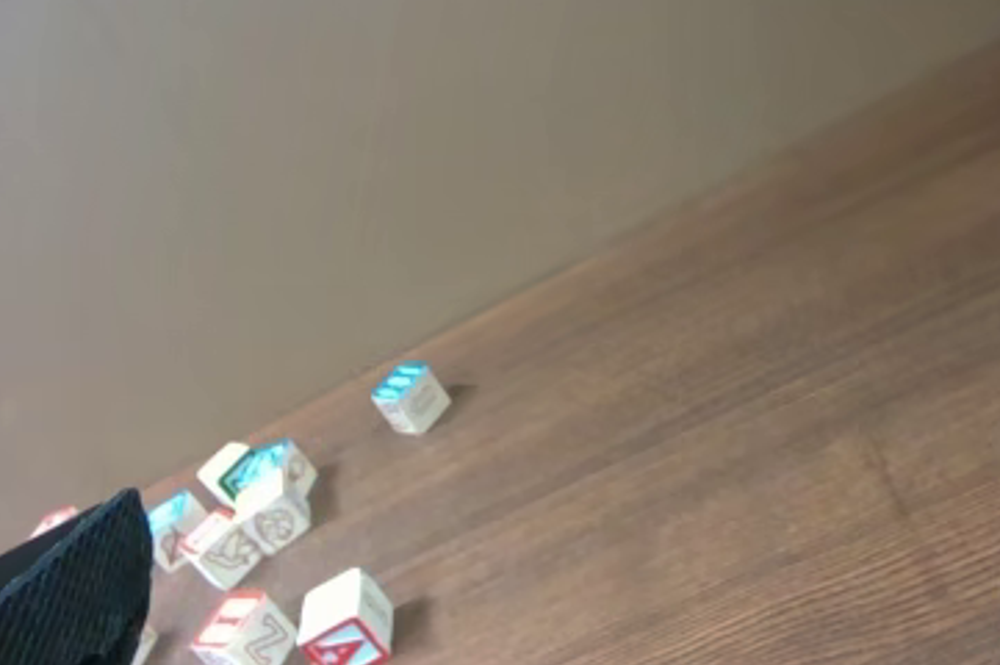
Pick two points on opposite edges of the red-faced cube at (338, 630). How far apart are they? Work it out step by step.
Real span ≈ 3.9 cm
Opposite edges: (303, 649), (389, 605)
Span in the image = √((389 − 303)² + (649 − 605)²) = 97 px
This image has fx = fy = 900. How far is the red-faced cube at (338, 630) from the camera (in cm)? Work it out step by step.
Distance from the camera = focal length × real span / span in the image = 900 × 3.9 / 97 = 36.2 cm
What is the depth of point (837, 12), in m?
0.598
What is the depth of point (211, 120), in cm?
58.9
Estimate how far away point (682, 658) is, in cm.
31.3
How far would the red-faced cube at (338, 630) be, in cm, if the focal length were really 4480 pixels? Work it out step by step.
Distance from the camera = focal length × real span / span in the image = 4480 × 3.9 / 97 = 180.1 cm
